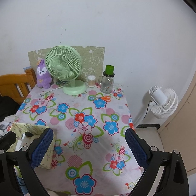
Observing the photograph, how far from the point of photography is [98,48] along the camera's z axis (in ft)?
1.87

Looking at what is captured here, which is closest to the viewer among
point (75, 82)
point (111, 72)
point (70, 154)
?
point (70, 154)

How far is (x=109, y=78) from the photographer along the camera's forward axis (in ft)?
1.84

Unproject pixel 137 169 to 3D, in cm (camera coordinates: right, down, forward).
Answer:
(17.8, 29.5, 28.0)

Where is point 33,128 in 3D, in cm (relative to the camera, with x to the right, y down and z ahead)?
(-26.2, 12.5, 29.9)

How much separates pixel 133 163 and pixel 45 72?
0.75m

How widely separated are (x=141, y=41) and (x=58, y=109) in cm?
71.2

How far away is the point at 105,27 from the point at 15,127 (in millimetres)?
746

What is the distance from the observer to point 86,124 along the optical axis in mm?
438

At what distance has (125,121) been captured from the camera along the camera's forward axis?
0.47 m

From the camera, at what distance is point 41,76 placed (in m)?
0.57

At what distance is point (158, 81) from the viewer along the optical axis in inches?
29.08

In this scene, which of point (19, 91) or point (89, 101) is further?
point (19, 91)

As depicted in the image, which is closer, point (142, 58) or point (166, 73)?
point (142, 58)

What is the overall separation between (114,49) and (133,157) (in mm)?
639

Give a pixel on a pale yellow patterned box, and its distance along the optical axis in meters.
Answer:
(32,128), 0.296 meters

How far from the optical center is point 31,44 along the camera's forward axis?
479 mm

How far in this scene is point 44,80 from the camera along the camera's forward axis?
58.6 centimetres

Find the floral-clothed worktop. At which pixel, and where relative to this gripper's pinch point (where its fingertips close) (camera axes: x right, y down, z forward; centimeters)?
[74,114], offset (-11.1, 4.5, 34.9)
